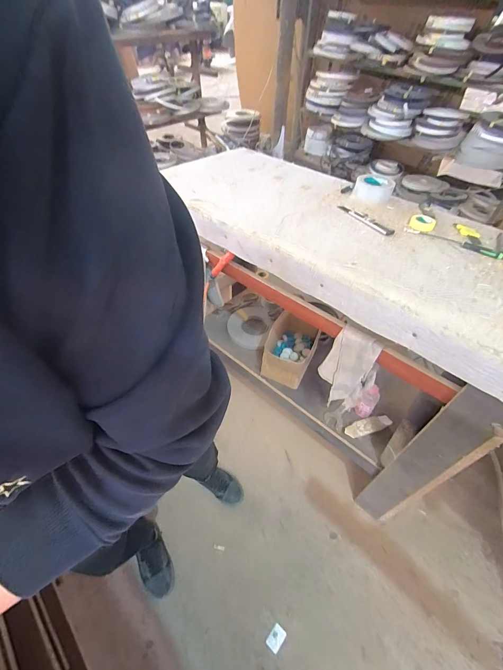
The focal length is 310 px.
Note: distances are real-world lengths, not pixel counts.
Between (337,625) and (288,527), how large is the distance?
0.304 m

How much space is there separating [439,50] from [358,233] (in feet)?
6.938

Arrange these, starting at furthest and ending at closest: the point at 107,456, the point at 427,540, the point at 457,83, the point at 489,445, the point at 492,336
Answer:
the point at 457,83
the point at 427,540
the point at 489,445
the point at 492,336
the point at 107,456

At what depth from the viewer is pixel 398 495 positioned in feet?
3.212

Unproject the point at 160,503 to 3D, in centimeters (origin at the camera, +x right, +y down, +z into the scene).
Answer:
(-35.4, 65.1, 118.3)

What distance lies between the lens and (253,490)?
4.118ft

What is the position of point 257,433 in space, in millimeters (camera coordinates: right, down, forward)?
(27, 438, 1364)

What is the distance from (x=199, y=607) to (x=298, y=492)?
0.506m

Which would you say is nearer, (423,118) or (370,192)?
(370,192)

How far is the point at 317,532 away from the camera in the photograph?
45.51 inches

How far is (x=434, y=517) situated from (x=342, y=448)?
484 mm

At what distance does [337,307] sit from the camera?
72.2 cm

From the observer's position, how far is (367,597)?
1.033 metres

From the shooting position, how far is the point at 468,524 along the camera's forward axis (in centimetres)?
118.2

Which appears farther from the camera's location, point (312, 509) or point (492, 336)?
point (312, 509)

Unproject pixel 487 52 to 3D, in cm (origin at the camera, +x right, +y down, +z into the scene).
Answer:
(144.0, -172.8, 186.6)

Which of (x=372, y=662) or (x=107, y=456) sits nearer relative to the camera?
(x=107, y=456)

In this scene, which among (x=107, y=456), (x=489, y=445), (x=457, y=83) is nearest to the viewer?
(x=107, y=456)

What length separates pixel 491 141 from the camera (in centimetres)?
195.3

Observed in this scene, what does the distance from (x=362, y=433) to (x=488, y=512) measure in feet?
2.230

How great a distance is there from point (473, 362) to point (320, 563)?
0.943 metres

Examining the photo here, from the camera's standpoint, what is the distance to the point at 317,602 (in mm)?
1030

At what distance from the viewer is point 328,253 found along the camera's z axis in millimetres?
756
